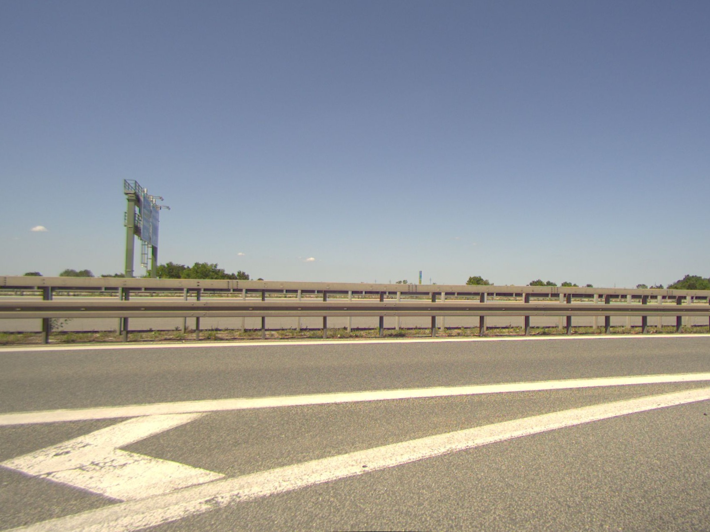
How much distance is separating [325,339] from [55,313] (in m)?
4.91

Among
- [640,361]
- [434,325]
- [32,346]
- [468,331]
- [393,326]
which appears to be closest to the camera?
[640,361]

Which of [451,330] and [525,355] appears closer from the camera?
[525,355]

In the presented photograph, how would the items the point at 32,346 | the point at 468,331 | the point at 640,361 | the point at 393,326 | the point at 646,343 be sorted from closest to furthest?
the point at 640,361 → the point at 32,346 → the point at 646,343 → the point at 468,331 → the point at 393,326

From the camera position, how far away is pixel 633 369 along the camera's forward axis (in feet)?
21.0

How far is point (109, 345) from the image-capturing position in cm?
765

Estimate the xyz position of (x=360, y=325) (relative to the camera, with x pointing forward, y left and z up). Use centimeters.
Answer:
(1203, -16, -159)

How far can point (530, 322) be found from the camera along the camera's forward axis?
48.3 ft

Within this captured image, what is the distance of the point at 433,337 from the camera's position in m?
9.22

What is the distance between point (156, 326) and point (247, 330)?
2.91 metres

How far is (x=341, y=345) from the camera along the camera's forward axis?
26.5 ft

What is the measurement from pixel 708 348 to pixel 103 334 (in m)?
12.6

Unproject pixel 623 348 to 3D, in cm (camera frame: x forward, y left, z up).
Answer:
(822, -525, -156)

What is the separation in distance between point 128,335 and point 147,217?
145ft

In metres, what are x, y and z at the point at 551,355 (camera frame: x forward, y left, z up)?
(7.36, -3.41, -1.49)

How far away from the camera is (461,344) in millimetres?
8399

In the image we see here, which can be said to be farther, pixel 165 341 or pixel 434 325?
pixel 434 325

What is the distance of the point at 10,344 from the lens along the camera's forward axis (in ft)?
25.0

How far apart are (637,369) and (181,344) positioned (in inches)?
296

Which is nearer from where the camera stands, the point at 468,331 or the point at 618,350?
the point at 618,350

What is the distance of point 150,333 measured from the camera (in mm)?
9730

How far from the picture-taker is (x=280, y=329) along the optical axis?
422 inches

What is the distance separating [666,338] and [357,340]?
7.31 m
